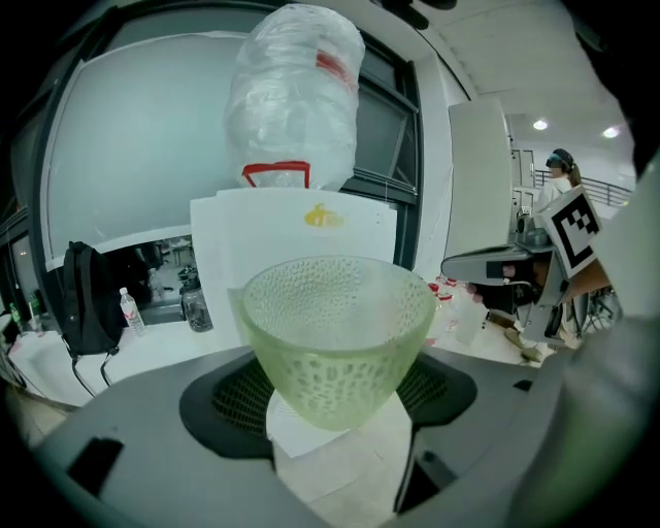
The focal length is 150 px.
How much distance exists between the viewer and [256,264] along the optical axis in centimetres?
15.3

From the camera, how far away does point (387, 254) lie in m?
0.254

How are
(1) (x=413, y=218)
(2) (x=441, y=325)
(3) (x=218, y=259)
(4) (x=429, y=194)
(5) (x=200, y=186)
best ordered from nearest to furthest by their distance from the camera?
(3) (x=218, y=259)
(5) (x=200, y=186)
(2) (x=441, y=325)
(4) (x=429, y=194)
(1) (x=413, y=218)

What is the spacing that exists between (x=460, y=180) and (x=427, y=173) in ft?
0.938

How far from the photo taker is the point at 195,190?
513 millimetres

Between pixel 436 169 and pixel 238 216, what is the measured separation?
1.413m

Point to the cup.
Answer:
(335, 334)

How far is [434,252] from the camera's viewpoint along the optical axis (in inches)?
43.56

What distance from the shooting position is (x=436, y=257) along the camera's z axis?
109.6 centimetres

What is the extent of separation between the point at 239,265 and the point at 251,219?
48mm

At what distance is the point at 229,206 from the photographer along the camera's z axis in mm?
128

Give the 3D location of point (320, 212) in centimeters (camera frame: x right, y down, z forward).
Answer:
(-1.4, -6.1, 17.7)

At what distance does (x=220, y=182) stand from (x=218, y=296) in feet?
2.280

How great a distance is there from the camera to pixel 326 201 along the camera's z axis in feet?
0.582

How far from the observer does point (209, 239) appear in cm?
12.5

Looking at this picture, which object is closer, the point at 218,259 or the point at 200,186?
the point at 218,259

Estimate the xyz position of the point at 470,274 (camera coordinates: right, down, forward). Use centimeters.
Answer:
(16.6, 1.2, 15.1)

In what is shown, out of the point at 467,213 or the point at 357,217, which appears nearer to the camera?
the point at 357,217
